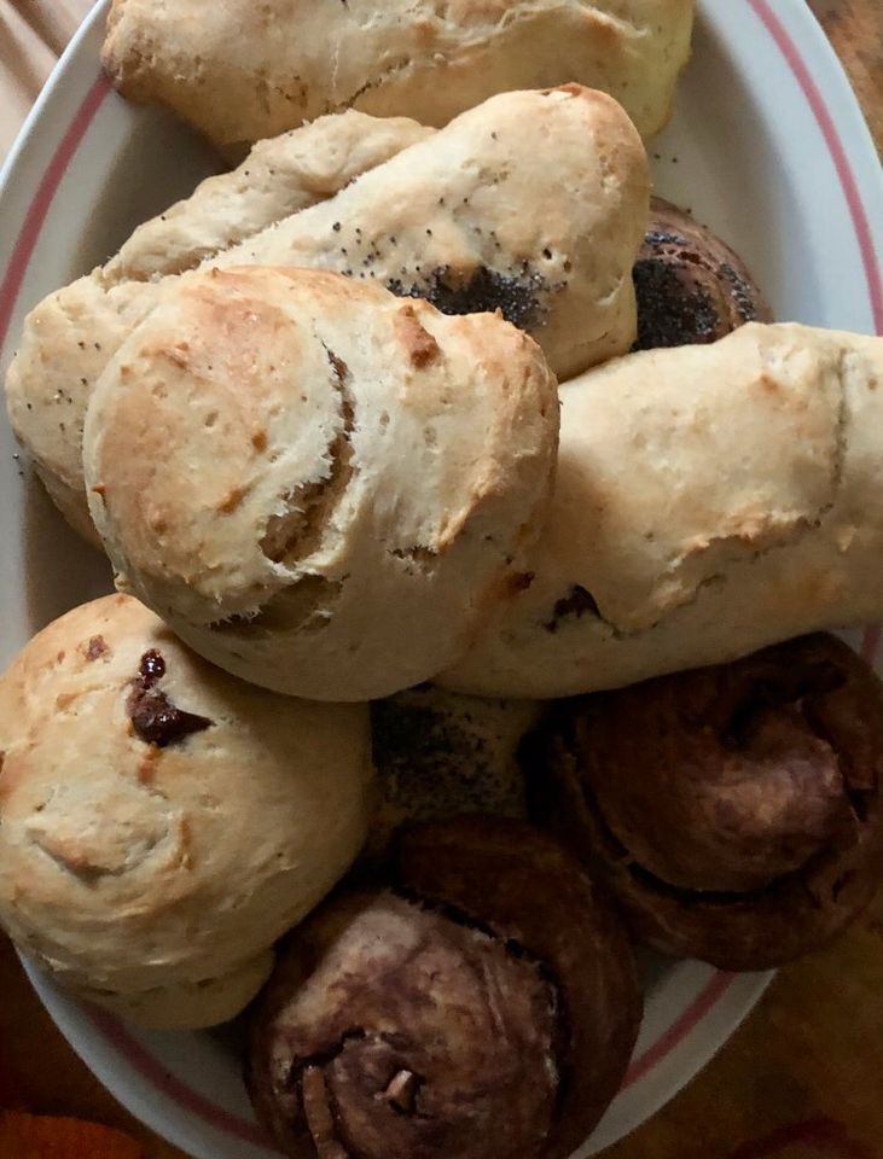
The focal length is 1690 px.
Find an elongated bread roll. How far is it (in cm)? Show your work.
Location: (398, 231)
Opposite edges: (11, 366), (644, 173)
Apparent size = sqrt((644 - 11)**2 + (366 - 173)**2) = 662 px
Real size ~ 11.8 cm
Distance = focal length * real size / apparent size = 1690 * 11.8 / 662 = 30.1 cm
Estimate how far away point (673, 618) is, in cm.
30.0
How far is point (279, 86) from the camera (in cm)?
32.2
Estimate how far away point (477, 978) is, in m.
0.301
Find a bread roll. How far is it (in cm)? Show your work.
Location: (319, 477)
Opposite edges: (87, 434), (544, 513)
Apparent size = sqrt((544 - 87)**2 + (513 - 434)**2) = 464 px
Real size ~ 7.2 cm
Distance = focal length * real size / apparent size = 1690 * 7.2 / 464 = 26.2 cm
